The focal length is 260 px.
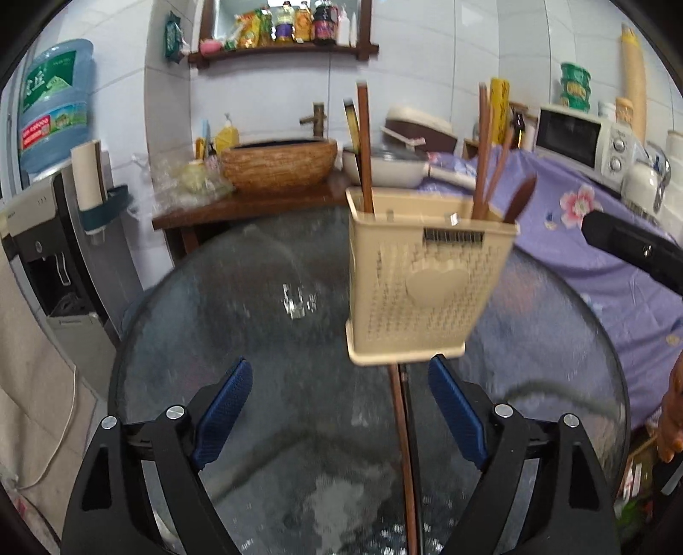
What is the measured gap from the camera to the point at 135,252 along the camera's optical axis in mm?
703

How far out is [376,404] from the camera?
22.3cm

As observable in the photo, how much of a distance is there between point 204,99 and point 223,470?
1.205 metres

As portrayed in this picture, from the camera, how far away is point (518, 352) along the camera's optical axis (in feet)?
0.876

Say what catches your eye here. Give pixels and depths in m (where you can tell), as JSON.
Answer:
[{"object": "stick", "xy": [403, 448], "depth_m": 0.185}, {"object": "glass table", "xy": [264, 341]}]

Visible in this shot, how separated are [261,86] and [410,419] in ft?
3.846

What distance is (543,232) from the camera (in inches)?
23.96

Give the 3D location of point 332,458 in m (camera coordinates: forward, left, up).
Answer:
(0.181, 0.007, -0.139)

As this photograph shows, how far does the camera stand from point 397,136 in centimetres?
73.3

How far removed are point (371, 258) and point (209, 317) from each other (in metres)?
0.235

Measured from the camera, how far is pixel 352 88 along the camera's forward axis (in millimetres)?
874

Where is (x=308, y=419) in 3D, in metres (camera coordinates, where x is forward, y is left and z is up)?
(0.210, 0.028, -0.117)

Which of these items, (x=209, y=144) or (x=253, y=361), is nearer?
(x=253, y=361)

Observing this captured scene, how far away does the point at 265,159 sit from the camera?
24.59 inches

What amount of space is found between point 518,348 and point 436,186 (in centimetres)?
62.2

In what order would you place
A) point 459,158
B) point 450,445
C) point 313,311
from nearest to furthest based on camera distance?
1. point 450,445
2. point 313,311
3. point 459,158

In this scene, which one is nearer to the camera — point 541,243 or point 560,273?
point 560,273

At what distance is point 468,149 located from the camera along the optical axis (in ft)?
3.517
